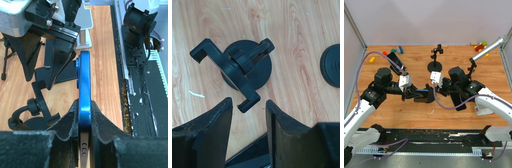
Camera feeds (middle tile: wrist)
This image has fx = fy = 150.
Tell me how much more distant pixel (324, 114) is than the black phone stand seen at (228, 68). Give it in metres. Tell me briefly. Something like 0.242m.
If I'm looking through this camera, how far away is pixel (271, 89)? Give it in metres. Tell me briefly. It's about 0.344m away.
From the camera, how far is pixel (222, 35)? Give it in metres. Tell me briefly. Roughly 0.323m from the viewpoint.
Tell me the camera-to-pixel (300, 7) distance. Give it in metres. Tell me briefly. Depth: 0.372m.
